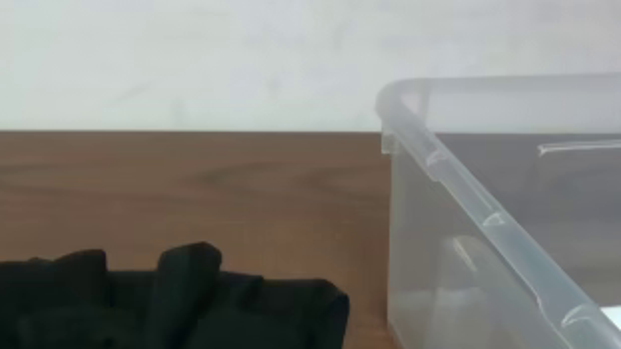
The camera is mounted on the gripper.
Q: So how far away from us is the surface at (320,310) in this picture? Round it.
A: The surface at (320,310) is at a depth of 31 centimetres.
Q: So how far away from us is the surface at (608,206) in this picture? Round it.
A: The surface at (608,206) is at a depth of 37 centimetres.
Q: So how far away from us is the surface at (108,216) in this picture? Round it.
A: The surface at (108,216) is at a depth of 46 centimetres.
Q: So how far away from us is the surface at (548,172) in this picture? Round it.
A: The surface at (548,172) is at a depth of 36 centimetres.
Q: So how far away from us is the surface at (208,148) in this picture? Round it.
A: The surface at (208,148) is at a depth of 57 centimetres.
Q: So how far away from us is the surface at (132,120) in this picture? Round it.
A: The surface at (132,120) is at a depth of 60 centimetres.
